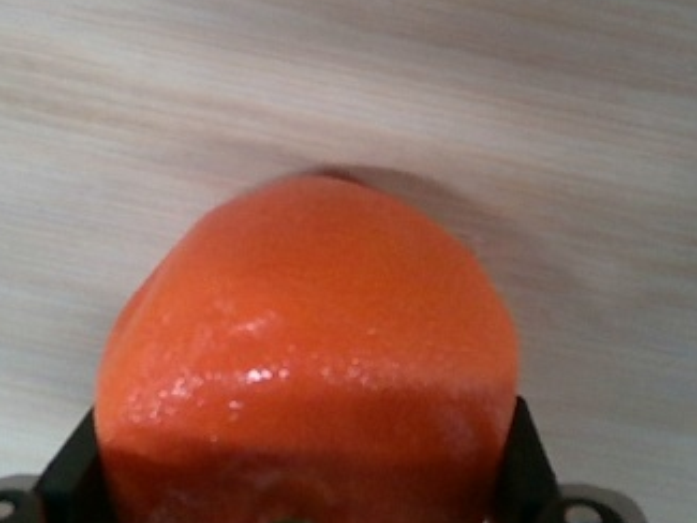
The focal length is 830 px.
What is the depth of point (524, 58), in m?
0.153
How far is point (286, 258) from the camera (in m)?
0.129
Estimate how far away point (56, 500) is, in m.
0.119
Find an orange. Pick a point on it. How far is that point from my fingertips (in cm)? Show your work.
Where the fingertips would meet: pixel (312, 460), depth ≈ 16.4 cm
Orange: pixel (307, 378), depth ≈ 12.0 cm
Forward = object depth − fingertip depth = 12.0 − 16.4 = -4.4 cm
Right of the fingertips ≈ 0.2 cm
Down from the fingertips ≈ -2.9 cm
Total distance = √(forward² + right² + down²) = √((-4.4)² + 0.2² + (-2.9)²) = 5.3 cm
